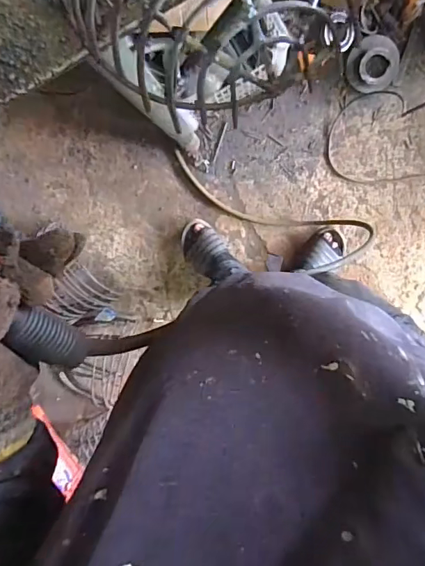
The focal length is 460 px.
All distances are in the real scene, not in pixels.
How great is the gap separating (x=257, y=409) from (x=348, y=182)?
3.504 ft

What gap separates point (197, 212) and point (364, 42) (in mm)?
604

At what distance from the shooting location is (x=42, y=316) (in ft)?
1.092

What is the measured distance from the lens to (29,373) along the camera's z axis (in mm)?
337

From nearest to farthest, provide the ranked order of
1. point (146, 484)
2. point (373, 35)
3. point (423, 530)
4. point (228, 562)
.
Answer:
point (423, 530) → point (228, 562) → point (146, 484) → point (373, 35)

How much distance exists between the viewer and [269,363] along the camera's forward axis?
0.923ft

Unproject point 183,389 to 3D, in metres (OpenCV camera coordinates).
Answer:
(-0.015, 0.060, 0.274)

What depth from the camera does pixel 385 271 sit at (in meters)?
1.242

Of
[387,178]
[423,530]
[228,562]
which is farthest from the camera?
[387,178]

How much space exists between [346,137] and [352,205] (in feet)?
0.603

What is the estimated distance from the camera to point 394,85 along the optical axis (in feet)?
3.673

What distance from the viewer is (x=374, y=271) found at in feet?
4.083

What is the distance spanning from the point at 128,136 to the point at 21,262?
1043 mm

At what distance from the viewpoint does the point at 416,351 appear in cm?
44.7

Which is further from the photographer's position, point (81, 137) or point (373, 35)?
point (81, 137)

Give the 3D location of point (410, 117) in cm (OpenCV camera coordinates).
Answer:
(52.8, -44.1, 114.6)

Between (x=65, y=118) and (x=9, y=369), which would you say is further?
(x=65, y=118)

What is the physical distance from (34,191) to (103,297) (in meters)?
0.350

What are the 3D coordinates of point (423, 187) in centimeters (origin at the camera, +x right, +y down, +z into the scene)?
(57.8, -26.3, 118.4)

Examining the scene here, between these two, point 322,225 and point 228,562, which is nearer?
point 228,562

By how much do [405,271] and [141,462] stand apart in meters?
1.155

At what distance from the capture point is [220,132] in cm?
120.6

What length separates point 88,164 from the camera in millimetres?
1271
